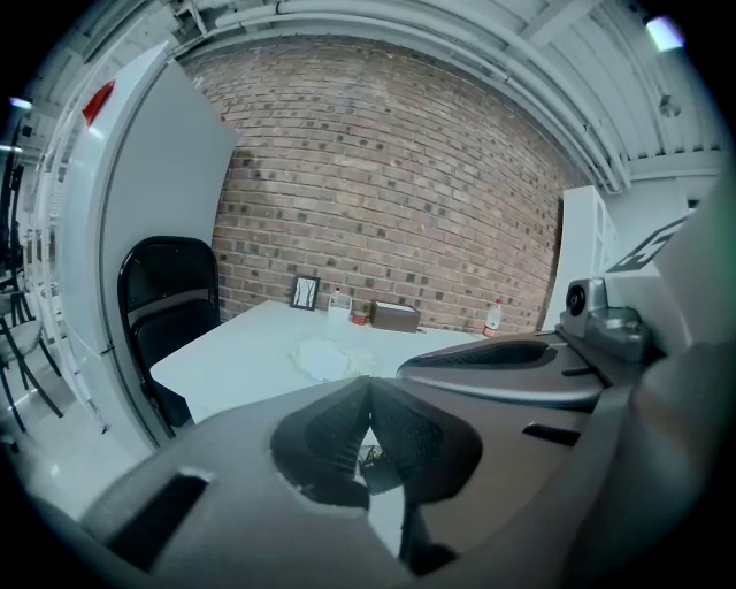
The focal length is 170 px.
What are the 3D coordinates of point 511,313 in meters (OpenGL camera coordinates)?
(0.931, -0.142, -0.942)

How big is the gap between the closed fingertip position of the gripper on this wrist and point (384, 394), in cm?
2.4

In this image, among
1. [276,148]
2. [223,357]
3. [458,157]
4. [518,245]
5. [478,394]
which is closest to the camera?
[478,394]

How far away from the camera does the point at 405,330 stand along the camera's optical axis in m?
0.724

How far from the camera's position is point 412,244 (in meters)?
0.788

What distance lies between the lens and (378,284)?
806 millimetres

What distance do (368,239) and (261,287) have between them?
21.51 inches

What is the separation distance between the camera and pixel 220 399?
0.215m

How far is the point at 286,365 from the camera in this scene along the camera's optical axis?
36.5cm

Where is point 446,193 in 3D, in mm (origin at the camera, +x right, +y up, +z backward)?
(392, 492, -759)

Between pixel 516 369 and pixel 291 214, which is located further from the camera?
pixel 291 214

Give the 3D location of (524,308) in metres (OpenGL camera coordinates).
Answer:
(1.078, -0.118, -0.954)

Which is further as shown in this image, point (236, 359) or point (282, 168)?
point (282, 168)

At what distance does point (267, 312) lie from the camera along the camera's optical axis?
24.33 inches

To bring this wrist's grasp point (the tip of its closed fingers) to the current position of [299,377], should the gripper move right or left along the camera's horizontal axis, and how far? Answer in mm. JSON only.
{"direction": "left", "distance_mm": 156}

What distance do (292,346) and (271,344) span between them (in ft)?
0.187

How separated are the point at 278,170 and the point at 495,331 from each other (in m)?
1.283

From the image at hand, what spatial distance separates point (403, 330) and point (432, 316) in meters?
0.243

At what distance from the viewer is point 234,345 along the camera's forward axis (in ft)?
1.203

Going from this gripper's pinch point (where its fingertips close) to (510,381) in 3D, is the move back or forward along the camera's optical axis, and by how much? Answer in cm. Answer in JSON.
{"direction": "back", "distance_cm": 5.6}

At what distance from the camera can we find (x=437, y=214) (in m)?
0.774

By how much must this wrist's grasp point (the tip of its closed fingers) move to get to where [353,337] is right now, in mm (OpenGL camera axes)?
(-59, -106, -479)

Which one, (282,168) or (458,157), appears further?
(458,157)

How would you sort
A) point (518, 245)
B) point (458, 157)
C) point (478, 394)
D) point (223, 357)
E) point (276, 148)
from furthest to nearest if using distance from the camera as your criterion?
1. point (518, 245)
2. point (458, 157)
3. point (276, 148)
4. point (223, 357)
5. point (478, 394)

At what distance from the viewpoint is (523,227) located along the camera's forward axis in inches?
33.20

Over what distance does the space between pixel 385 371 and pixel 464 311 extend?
2.213ft

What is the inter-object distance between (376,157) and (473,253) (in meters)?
0.688
